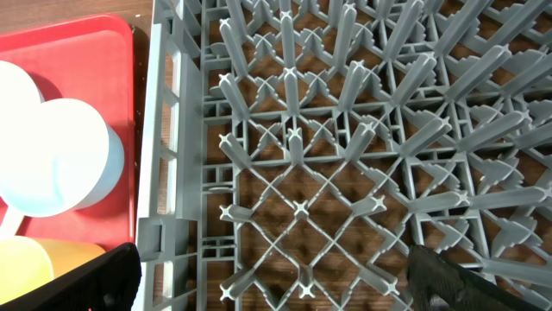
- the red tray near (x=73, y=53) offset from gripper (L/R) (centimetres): 26.1 left
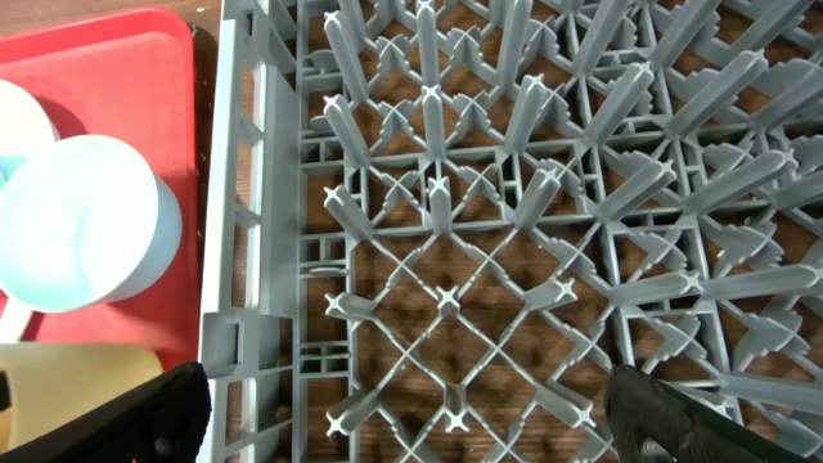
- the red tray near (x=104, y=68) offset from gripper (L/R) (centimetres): 26.1 left
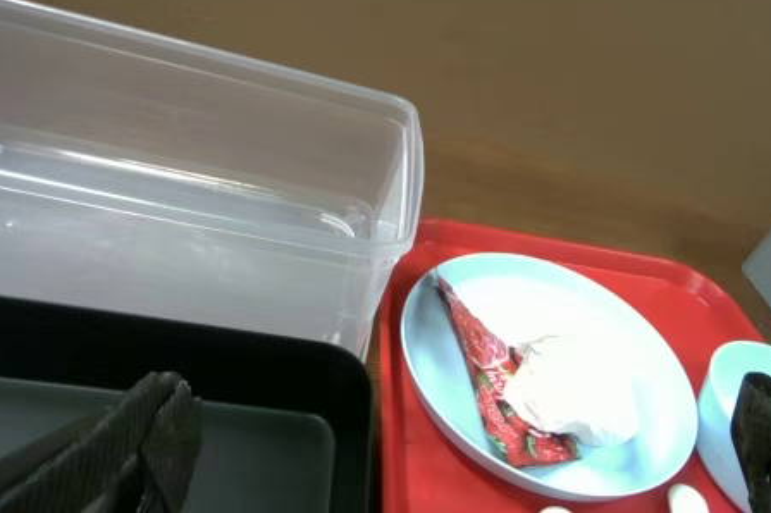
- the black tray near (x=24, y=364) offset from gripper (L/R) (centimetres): 19.8 left
